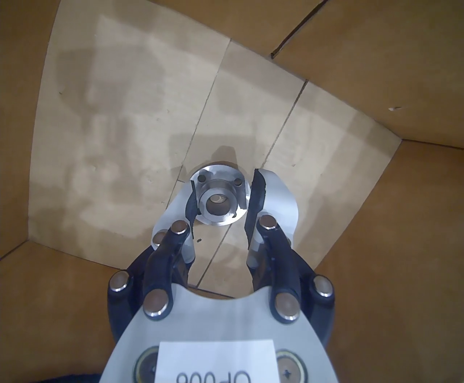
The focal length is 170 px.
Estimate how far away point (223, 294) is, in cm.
19.0
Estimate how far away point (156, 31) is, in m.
0.11
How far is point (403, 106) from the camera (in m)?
0.10
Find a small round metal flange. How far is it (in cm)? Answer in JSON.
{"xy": [232, 188], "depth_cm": 12.7}
